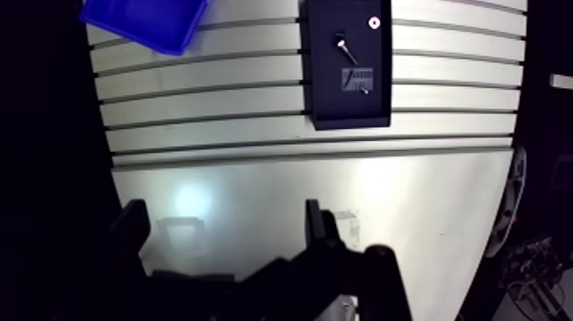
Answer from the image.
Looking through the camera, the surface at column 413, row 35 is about 0.470 m away.
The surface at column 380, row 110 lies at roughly 0.520 m from the camera.
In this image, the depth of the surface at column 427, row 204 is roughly 0.603 m.
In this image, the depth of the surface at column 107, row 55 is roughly 0.471 m.
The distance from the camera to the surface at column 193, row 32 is 0.447 m.
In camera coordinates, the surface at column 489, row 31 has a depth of 0.465 m.
